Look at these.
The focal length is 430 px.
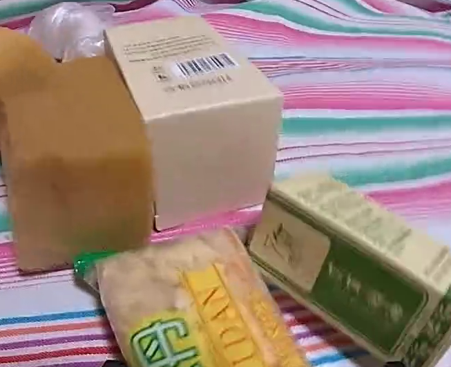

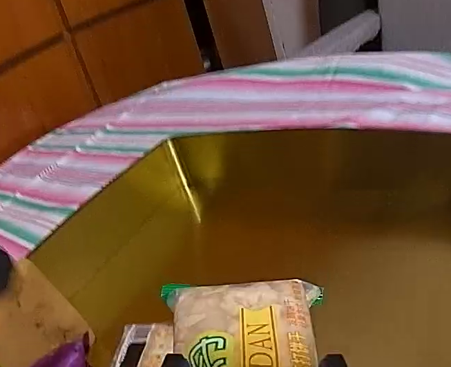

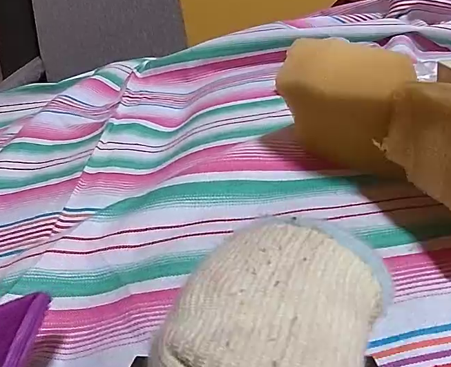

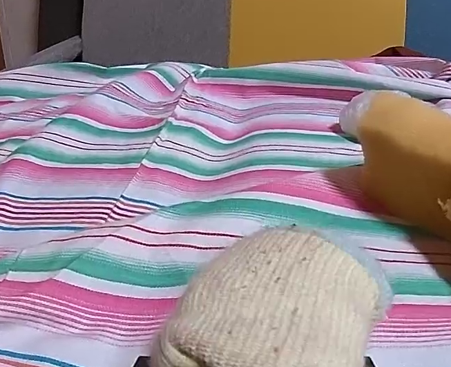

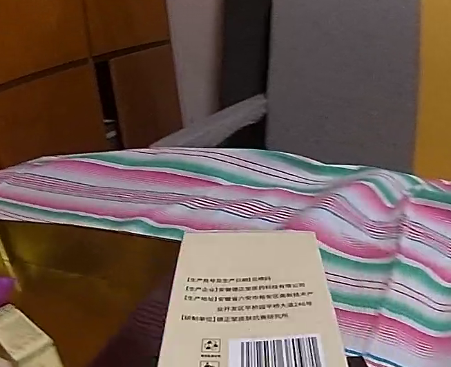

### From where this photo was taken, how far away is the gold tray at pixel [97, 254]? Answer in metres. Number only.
0.358

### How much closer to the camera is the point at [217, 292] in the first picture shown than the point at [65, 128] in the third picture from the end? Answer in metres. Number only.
0.234

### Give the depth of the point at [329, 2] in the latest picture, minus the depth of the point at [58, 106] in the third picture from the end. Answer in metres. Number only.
0.564

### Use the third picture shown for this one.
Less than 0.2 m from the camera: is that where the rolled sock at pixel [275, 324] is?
yes

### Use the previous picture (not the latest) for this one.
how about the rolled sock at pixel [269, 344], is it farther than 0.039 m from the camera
yes

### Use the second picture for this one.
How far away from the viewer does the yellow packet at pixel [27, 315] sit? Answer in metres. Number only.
0.213

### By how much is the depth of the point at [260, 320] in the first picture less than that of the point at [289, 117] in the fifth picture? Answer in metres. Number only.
0.922

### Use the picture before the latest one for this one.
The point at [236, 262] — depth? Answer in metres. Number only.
0.110

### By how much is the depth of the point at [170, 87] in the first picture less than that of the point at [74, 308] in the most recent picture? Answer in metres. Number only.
0.184

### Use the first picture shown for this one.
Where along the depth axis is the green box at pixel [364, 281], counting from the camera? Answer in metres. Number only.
0.112

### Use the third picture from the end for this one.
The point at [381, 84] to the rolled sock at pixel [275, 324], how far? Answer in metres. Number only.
0.125

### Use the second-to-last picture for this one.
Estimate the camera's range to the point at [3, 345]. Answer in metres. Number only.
0.149

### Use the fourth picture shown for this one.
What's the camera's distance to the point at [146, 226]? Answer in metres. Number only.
0.204

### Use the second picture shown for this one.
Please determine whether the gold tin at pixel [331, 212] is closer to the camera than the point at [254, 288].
no

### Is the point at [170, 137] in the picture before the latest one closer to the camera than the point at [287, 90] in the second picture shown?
yes

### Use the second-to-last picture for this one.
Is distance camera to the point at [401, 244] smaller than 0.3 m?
yes

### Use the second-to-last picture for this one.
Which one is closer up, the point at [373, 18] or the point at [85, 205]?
point at [85, 205]

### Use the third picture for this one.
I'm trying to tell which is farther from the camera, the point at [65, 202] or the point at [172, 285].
point at [65, 202]

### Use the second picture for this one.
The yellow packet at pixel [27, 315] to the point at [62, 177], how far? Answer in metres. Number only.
0.351

